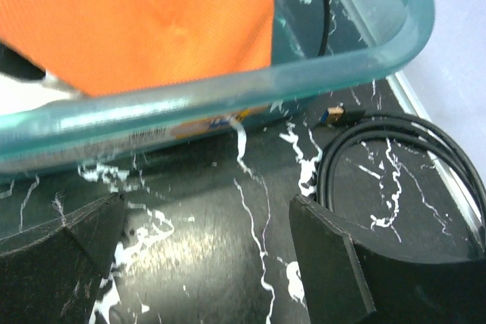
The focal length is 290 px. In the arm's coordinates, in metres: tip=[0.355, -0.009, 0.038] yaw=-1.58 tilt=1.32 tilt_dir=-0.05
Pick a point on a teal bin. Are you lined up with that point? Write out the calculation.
Teal bin: at (68, 133)
Where the gripper would land if it went straight down: (198, 215)
Offset right in the picture ≈ -0.051 m
Offset up in the picture ≈ 0.002 m
Picture right, in the arm's axes = (cos(yaw), sin(yaw)) = (cos(-1.58), sin(-1.58)) = (-0.009, -1.000)
Picture up, in the arm's axes = (-sin(yaw), cos(yaw)) = (1.000, -0.009)
Move = offset right * picture right + offset up * picture up = -0.051 * (-0.009, -1.000) + 0.002 * (1.000, -0.009) = (0.002, 0.051) m
New position = tip + move = (0.355, -0.009) + (0.002, 0.051) = (0.357, 0.042) m
Distance to move = sqrt(0.002^2 + 0.051^2) = 0.051 m
Lined up (within 0.02 m)? 0.051 >= 0.02, so no
